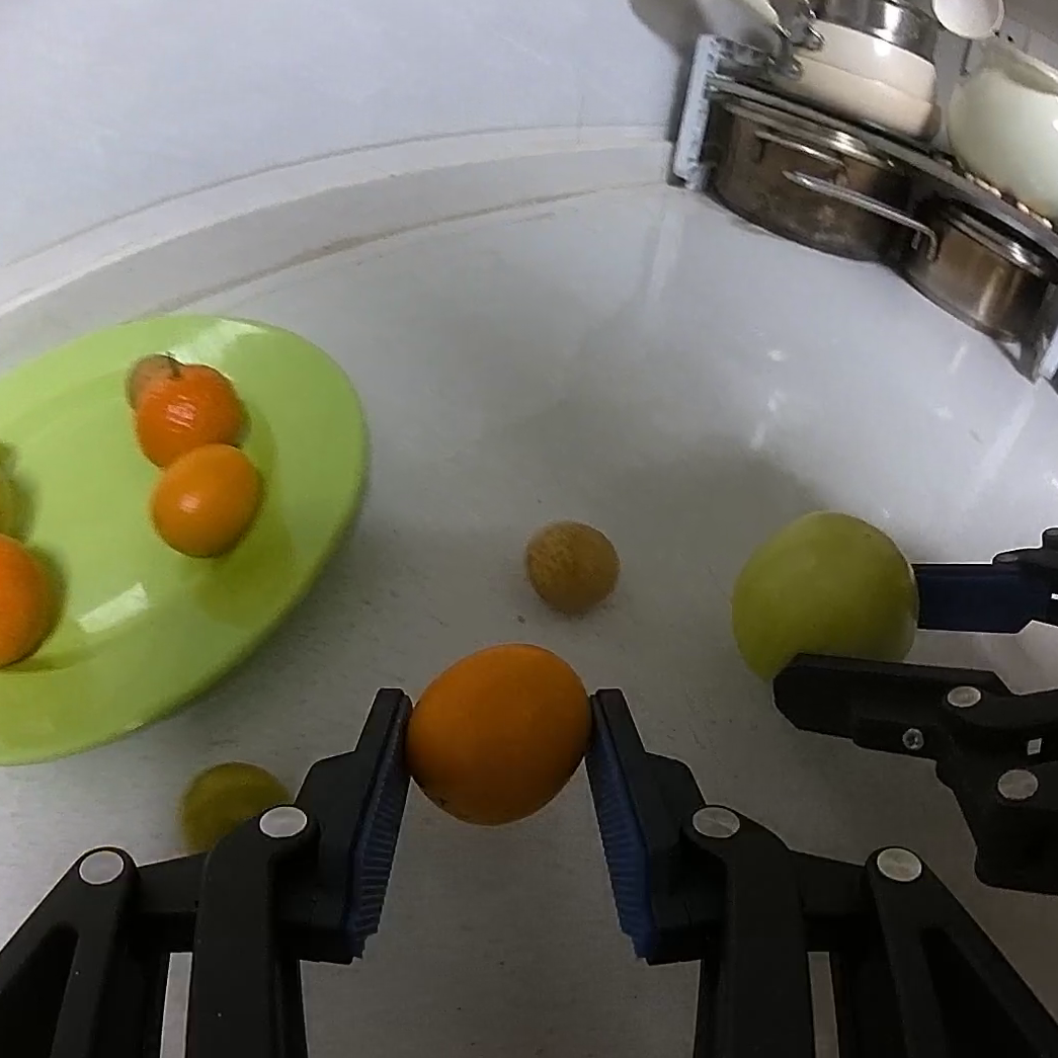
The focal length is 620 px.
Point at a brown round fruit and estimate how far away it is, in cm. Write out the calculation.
Pixel: (569, 561)
Edge pixels: (546, 527), (598, 603)
Size in pixels = sqrt((598 - 546)**2 + (603 - 527)**2) = 92 px
Actual size ~ 2.7 cm
Depth = focal length * actual size / size in pixels = 620 * 2.7 / 92 = 18.2 cm
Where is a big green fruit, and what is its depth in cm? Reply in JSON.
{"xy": [828, 584], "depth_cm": 13.0}
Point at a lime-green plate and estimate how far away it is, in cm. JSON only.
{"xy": [153, 626], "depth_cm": 16.2}
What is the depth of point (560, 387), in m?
0.268
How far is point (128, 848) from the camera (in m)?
0.128
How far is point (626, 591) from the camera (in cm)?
19.6
